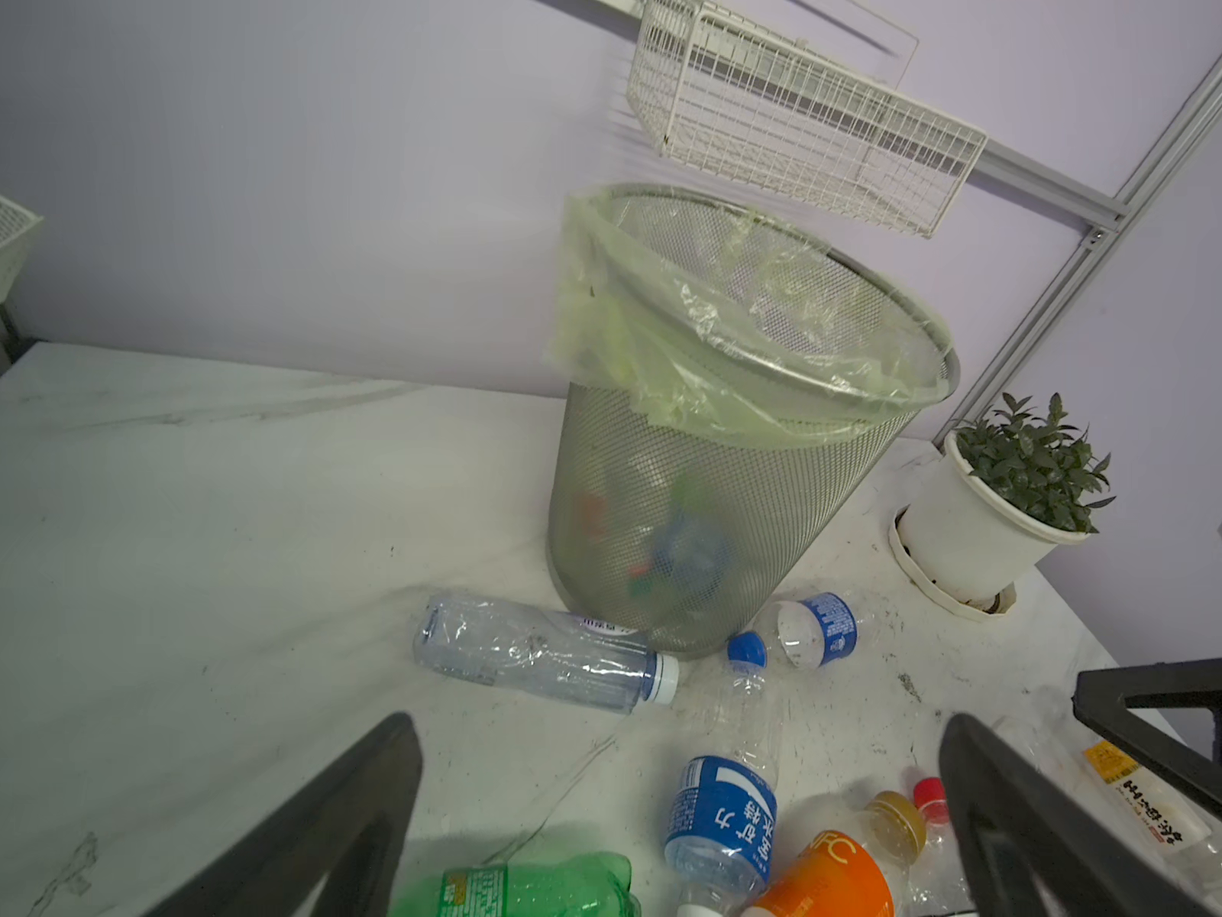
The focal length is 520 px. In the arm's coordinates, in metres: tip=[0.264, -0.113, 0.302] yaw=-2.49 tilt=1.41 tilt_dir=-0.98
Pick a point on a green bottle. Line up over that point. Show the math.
Green bottle: at (583, 886)
Spot straight below the gripper: below the picture
Gap right in the picture ≈ 0.028 m
Gap up in the picture ≈ 0.043 m
Picture right, in the arm's axes = (cos(yaw), sin(yaw)) = (cos(-2.49), sin(-2.49)) = (-0.795, -0.606)
Picture up, in the arm's axes = (-sin(yaw), cos(yaw)) = (0.606, -0.795)
Move = gap right × picture right + gap up × picture up = 0.028 × (-0.795, -0.606) + 0.043 × (0.606, -0.795) = (0.004, -0.051) m
New position = tip + move = (0.264, -0.113) + (0.004, -0.051) = (0.268, -0.164) m
Distance to move = √(0.004² + (-0.051)²) = 0.051 m
Lined up to begin with (within 0.02 m)? 0.051 ≥ 0.02, so no
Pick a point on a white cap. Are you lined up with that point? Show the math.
White cap: at (664, 679)
Spot straight below the gripper: below the picture
Gap right in the picture ≈ 0.074 m
Gap up in the picture ≈ 0.168 m
Picture right, in the arm's axes = (cos(yaw), sin(yaw)) = (cos(-2.49), sin(-2.49)) = (-0.795, -0.606)
Picture up, in the arm's axes = (-sin(yaw), cos(yaw)) = (0.606, -0.795)
Move = gap right × picture right + gap up × picture up = 0.074 × (-0.795, -0.606) + 0.168 × (0.606, -0.795) = (0.043, -0.178) m
New position = tip + move = (0.264, -0.113) + (0.043, -0.178) = (0.307, -0.291) m
Distance to move = √(0.043² + (-0.178)²) = 0.183 m
Lined up (within 0.02 m)? 0.183 ≥ 0.02, so no
